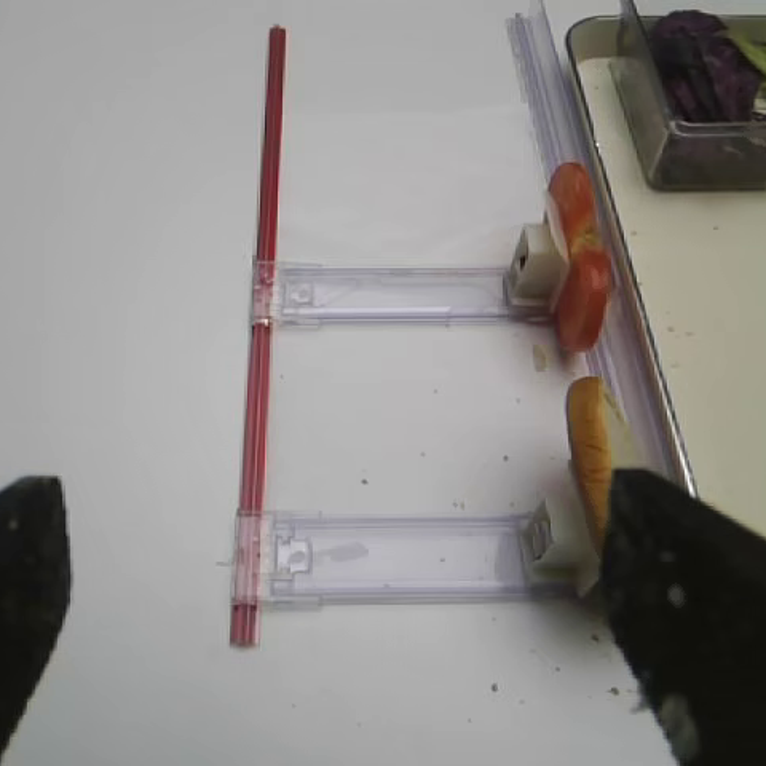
1. If this photo were mirrored horizontally, which would appear on the left, the red strip or the dark purple cabbage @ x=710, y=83?
A) the dark purple cabbage B) the red strip
A
2. If you extend the line from the red strip through the dark purple cabbage beyond the dark purple cabbage, does it keep heading left or right horizontally?
A) right B) left
A
